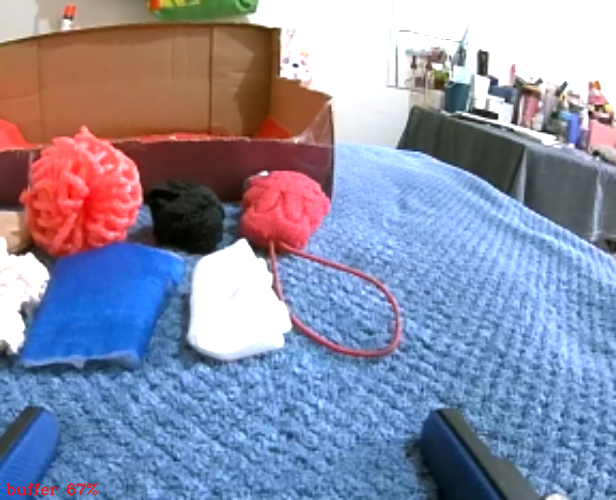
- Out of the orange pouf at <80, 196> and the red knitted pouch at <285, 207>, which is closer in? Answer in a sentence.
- The orange pouf sits closer.
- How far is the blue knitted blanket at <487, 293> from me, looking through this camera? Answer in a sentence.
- I'd say 19.1 centimetres.
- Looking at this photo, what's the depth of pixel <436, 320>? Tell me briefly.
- 16.7 centimetres from the camera.
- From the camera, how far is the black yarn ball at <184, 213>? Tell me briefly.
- Roughly 19.8 centimetres from the viewpoint.
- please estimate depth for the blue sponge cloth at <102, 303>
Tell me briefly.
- About 13.5 centimetres from the camera.
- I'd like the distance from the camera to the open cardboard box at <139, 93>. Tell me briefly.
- 46.1 centimetres or so.
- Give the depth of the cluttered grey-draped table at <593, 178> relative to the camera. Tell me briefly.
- Approximately 87.3 centimetres.
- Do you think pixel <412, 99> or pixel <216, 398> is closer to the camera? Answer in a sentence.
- Pixel <216, 398> is closer.
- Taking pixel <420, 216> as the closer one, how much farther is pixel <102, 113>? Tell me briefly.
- About 16.0 centimetres.
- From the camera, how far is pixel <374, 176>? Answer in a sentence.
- I'd say 39.9 centimetres.
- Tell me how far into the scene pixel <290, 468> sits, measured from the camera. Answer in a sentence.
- I'd say 9.5 centimetres.
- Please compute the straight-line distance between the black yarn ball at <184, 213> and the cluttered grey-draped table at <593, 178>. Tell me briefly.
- Just about 101.9 centimetres.
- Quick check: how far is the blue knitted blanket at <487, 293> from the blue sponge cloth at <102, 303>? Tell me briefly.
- Roughly 16.3 centimetres.
